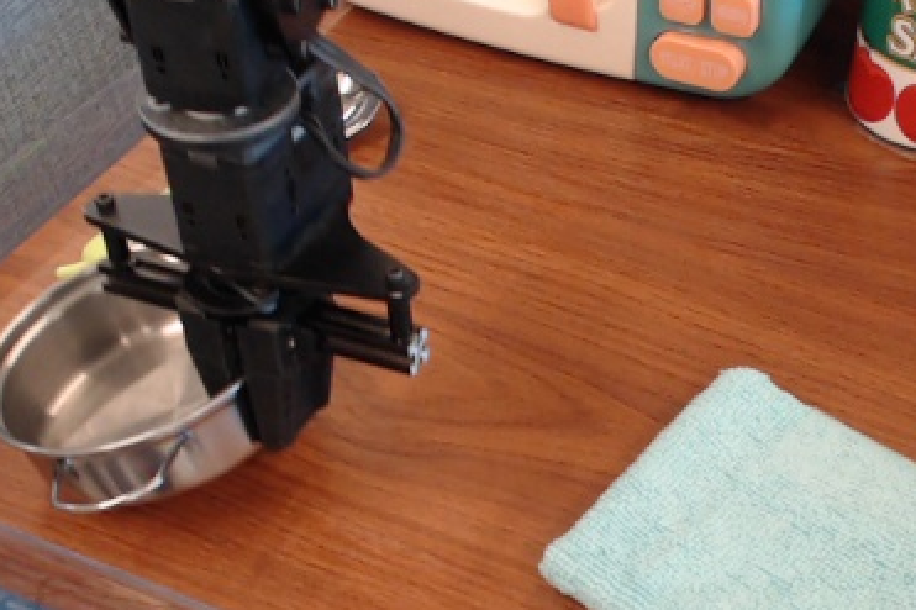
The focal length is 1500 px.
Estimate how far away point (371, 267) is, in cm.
40.2
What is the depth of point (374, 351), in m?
0.411
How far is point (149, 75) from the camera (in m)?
0.369
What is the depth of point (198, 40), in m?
0.359
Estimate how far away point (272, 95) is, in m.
0.381
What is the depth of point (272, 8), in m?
0.355
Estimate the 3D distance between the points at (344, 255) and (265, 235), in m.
0.023
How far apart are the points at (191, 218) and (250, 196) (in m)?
0.023
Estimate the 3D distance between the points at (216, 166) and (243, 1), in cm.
4.5
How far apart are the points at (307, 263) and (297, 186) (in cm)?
2.1
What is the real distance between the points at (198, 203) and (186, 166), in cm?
1.1
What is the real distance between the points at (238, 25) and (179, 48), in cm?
1.7
